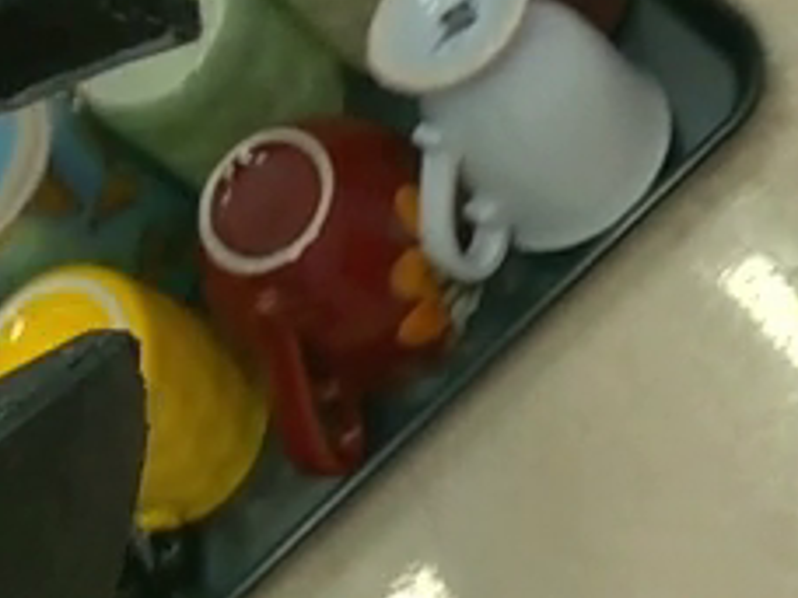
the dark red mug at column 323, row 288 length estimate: 13 cm
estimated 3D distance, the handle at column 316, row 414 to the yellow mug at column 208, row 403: 5 cm
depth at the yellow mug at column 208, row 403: 52 cm
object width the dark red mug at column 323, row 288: 8 cm
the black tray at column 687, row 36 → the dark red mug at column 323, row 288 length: 18 cm
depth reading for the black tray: 56 cm
